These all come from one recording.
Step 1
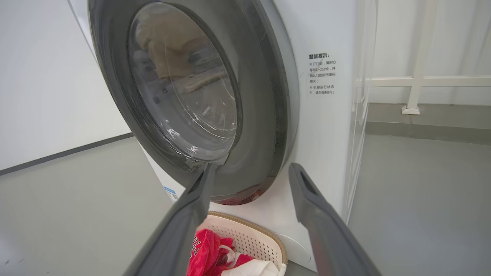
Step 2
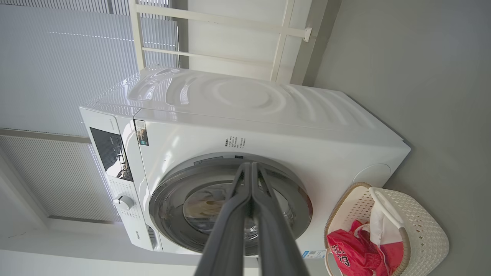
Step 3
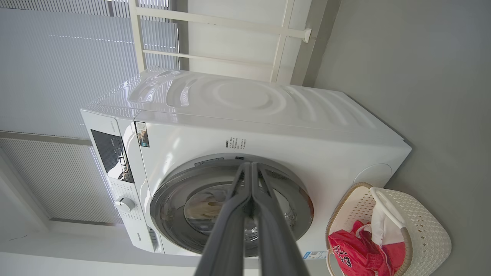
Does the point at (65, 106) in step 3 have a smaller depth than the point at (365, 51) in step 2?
No
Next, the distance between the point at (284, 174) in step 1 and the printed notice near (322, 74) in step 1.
Roughly 18.5 centimetres
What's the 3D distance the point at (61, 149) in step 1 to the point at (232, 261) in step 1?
Roughly 151.4 centimetres
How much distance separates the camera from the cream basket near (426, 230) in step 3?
Roughly 37.2 centimetres
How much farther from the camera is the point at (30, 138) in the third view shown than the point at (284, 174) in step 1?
119.1 centimetres
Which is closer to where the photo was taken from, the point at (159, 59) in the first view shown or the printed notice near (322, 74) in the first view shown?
The printed notice near (322, 74) in the first view shown
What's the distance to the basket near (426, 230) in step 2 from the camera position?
Roughly 37.5 centimetres
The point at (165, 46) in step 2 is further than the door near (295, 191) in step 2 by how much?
Roughly 71.0 centimetres
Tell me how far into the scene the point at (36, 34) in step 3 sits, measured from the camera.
Roughly 115.9 centimetres
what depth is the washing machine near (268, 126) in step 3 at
Roughly 48.2 centimetres
